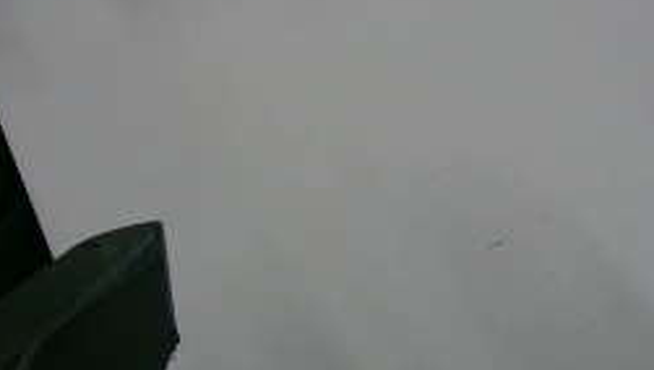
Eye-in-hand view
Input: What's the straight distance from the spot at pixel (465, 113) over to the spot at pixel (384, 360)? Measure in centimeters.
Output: around 10.2 cm
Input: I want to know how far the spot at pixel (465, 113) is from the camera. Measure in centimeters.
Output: around 21.1 cm
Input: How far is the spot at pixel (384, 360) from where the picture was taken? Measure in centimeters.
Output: around 15.4 cm
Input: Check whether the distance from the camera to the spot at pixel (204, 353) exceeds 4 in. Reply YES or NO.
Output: YES
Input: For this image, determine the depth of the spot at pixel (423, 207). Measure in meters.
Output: around 0.186 m
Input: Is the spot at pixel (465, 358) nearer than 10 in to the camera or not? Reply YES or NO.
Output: YES
